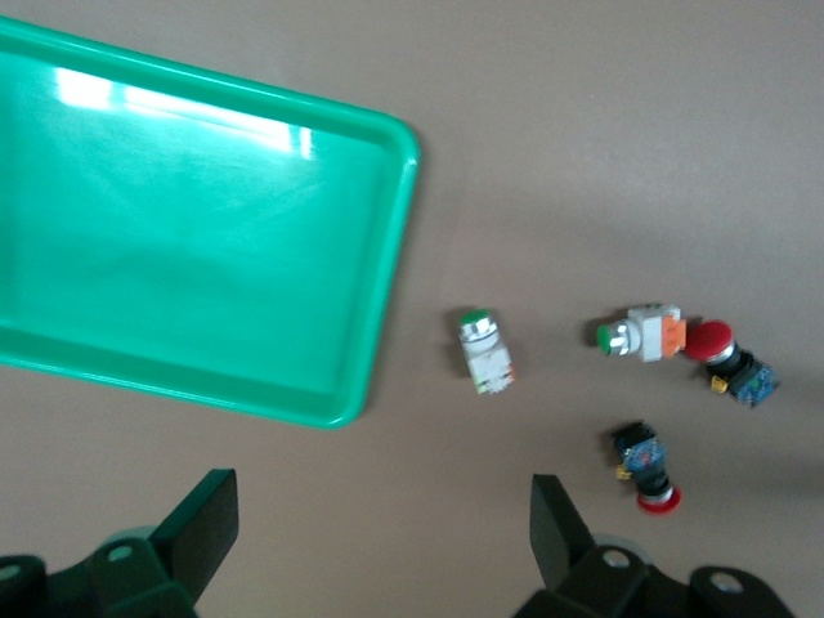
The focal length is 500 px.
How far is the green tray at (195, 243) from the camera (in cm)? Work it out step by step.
True size ~ 25.1 cm
Opposite edges: (141, 391), (214, 72)
Size in pixels = sqrt((214 - 141)**2 + (391 - 72)**2) = 327 px
Distance = focal length * true size / size in pixels = 500 * 25.1 / 327 = 38.4 cm
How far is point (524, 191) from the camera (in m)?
0.388
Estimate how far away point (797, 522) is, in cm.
49.8
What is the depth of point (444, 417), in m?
0.447
